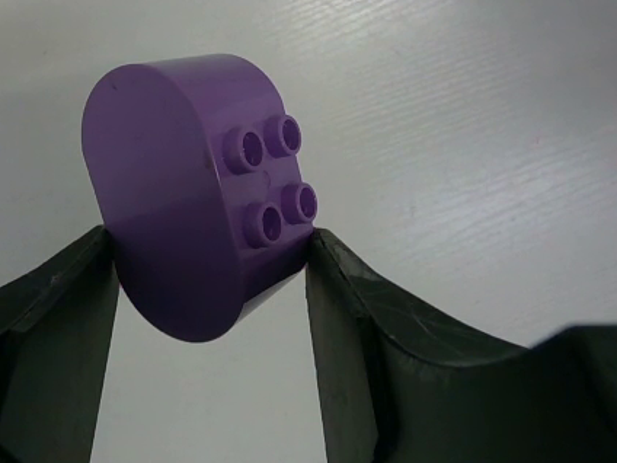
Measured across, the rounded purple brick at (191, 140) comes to 0.05m.
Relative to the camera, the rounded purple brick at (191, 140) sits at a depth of 0.12m.
